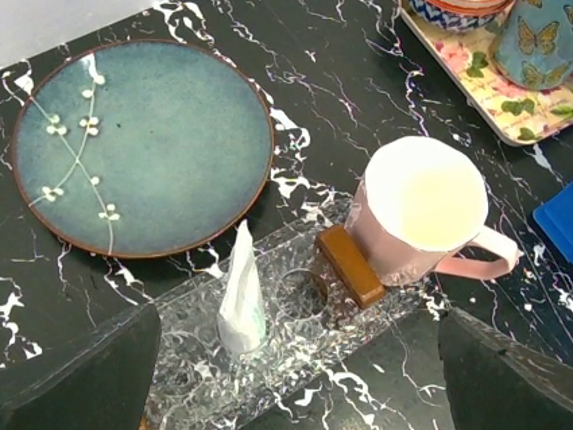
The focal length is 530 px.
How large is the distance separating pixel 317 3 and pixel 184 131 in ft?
0.703

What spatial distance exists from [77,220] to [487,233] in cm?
30.7

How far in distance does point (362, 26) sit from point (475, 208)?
29.4 cm

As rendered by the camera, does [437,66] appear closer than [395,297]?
No

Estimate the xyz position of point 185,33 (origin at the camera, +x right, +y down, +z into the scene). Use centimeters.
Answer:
(-9.9, -17.9, 53.3)

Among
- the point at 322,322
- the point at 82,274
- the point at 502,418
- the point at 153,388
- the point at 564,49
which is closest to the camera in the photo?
the point at 502,418

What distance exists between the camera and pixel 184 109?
0.481 metres

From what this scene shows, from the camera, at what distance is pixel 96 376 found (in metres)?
0.104

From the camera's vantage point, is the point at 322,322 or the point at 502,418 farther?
the point at 322,322

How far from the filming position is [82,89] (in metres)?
0.474

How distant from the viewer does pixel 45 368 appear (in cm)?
9.4

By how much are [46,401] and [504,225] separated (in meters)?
0.451

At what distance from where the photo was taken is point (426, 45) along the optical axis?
0.540m

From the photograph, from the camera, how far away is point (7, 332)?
393 millimetres

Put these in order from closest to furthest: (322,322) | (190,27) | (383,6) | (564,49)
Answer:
(322,322) → (564,49) → (190,27) → (383,6)

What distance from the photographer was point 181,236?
0.418m

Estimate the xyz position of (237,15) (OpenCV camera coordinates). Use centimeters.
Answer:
(-4.9, -20.2, 54.9)

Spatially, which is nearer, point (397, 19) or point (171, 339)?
point (171, 339)

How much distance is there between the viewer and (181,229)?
42.3cm

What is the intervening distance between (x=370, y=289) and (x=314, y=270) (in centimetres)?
4.0

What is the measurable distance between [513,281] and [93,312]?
348 mm

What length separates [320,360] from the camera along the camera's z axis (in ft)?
1.312

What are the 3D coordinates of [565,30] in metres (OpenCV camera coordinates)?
(0.243, -0.160, 0.458)
